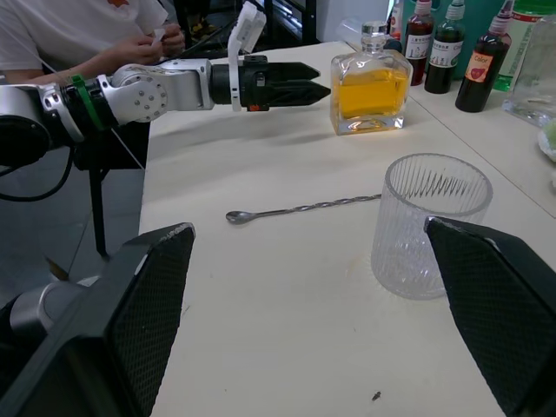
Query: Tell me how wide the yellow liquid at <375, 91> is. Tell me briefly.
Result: It measures about 2.1 inches.
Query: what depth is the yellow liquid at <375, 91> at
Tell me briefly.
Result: That's 16.3 inches.
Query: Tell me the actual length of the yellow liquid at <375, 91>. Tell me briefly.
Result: Approximately 3.4 inches.
